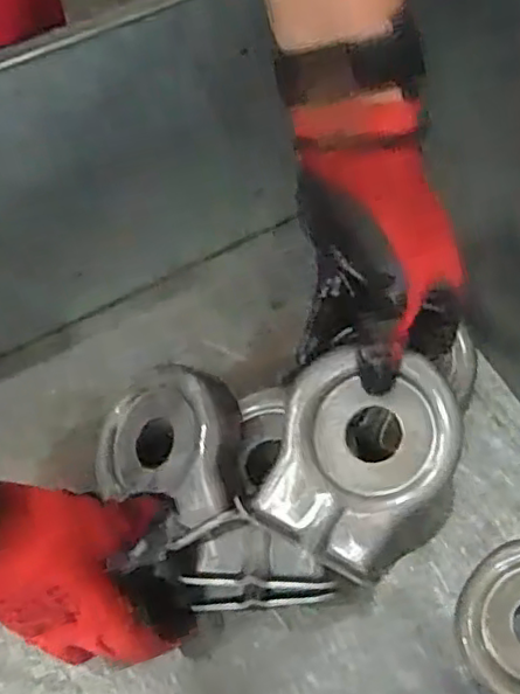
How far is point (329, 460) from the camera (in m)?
0.382
